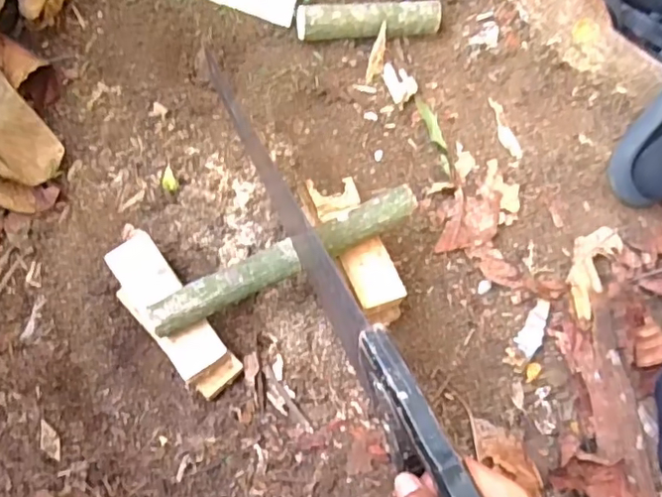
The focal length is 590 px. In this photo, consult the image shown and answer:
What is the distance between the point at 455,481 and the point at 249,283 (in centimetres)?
26.5

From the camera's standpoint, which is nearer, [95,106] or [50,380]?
[50,380]

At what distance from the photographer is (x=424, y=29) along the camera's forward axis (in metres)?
0.740

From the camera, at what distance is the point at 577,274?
2.303 ft

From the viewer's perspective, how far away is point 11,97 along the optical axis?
633 mm

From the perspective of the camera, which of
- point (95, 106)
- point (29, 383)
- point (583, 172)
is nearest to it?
point (29, 383)

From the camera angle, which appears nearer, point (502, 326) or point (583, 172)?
point (502, 326)

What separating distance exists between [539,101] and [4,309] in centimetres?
69.1

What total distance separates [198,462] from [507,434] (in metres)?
0.319

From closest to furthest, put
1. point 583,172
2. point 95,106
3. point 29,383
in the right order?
1. point 29,383
2. point 95,106
3. point 583,172

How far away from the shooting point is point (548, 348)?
2.207 ft

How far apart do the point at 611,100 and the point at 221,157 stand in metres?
0.517

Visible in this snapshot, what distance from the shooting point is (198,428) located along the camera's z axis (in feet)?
1.888

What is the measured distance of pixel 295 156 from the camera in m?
0.698

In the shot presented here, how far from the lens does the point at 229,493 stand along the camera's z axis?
1.845ft

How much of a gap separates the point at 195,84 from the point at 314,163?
16.7cm

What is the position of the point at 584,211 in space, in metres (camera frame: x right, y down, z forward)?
(0.317, -0.044, 0.775)

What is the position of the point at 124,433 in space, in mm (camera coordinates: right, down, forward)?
(-212, 189, 576)

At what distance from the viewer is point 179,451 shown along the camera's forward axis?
1.858 feet

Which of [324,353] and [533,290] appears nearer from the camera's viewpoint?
[324,353]

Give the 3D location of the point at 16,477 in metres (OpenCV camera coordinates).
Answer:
(-0.314, 0.228, 0.550)

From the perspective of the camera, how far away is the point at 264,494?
22.20 inches

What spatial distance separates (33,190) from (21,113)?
84 millimetres
